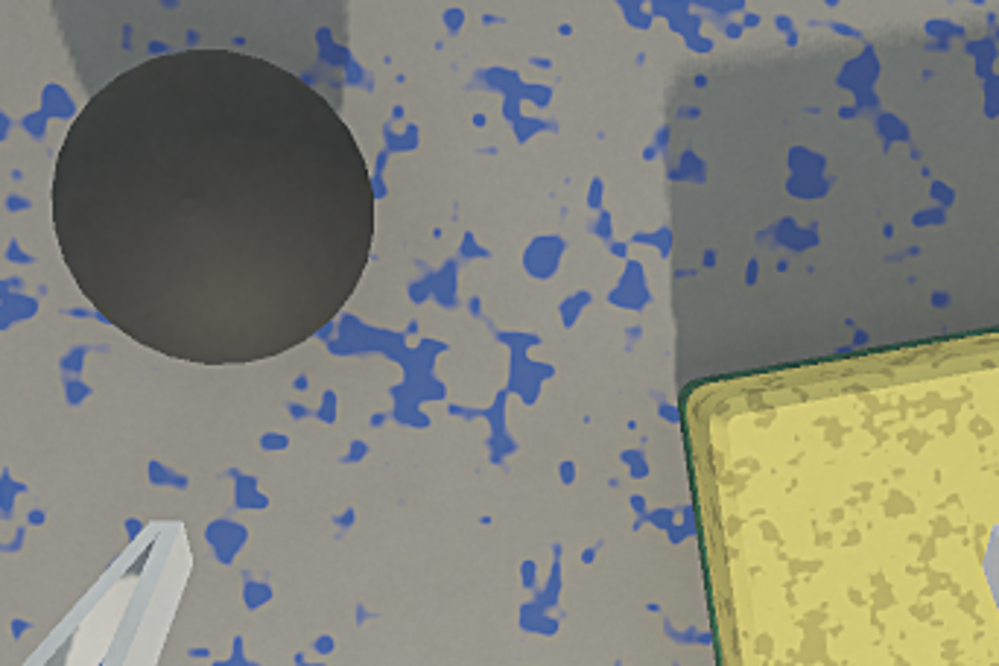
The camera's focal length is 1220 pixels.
Is it a move to the right to line the TCP up with the ball located at x=214, y=205?
Options: No | Yes
No
Lateral offset, tool tip to the spot at x=851, y=13?
Options: left 39 millimeters | right 39 millimeters
right 39 millimeters
Along the approach axis only, how far from the fingertips to the ball located at x=214, y=205?
Options: 66 millimeters | 39 millimeters
39 millimeters
How far forward of the tool tip is the spot at x=851, y=13, along the tool axis?
Options: 97 millimeters | 20 millimeters | 44 millimeters
97 millimeters
